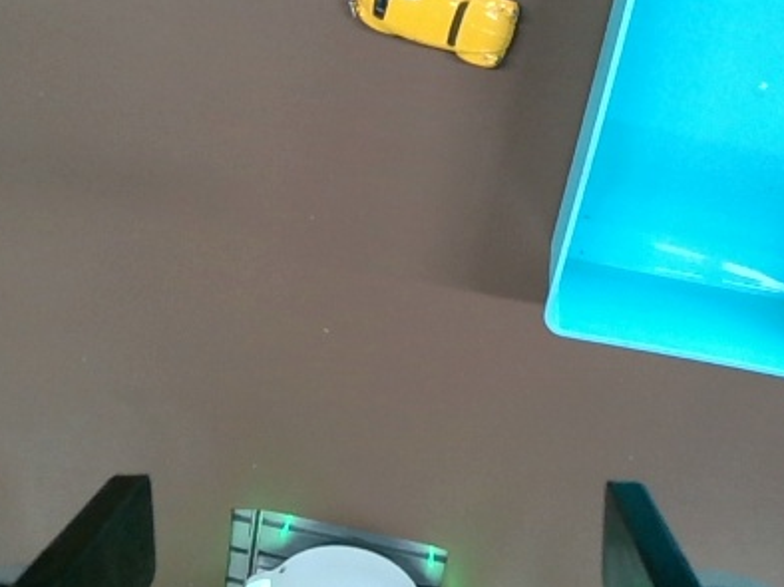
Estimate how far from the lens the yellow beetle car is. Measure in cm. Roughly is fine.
Roughly 49 centimetres
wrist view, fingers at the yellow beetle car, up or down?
Up
